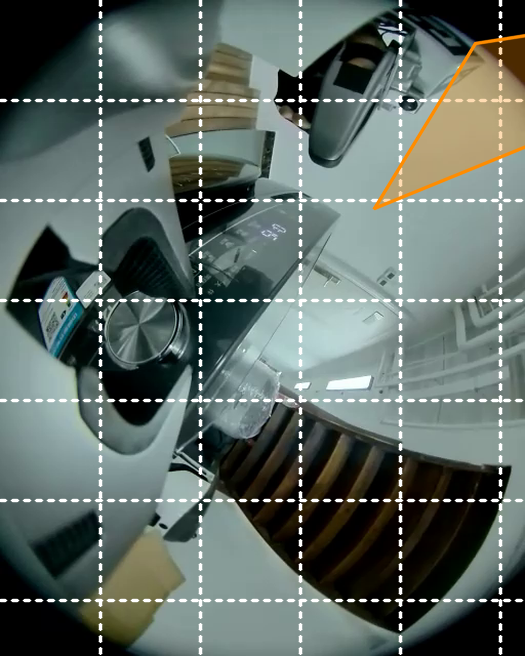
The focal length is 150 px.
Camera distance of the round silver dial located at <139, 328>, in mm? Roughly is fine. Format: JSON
{"estimate_mm": 89}
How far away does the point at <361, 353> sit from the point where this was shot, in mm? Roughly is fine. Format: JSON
{"estimate_mm": 2336}
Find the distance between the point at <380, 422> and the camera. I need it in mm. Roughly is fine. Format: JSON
{"estimate_mm": 1301}
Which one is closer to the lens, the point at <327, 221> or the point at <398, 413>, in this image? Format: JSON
{"estimate": "point at <327, 221>"}
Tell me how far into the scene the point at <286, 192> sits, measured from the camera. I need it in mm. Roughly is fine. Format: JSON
{"estimate_mm": 282}
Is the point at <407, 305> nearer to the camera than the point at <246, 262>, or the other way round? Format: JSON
{"estimate": "point at <246, 262>"}
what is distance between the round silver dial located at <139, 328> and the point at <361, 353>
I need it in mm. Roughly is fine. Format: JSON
{"estimate_mm": 2845}
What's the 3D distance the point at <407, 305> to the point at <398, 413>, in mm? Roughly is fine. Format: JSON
{"estimate_mm": 1213}
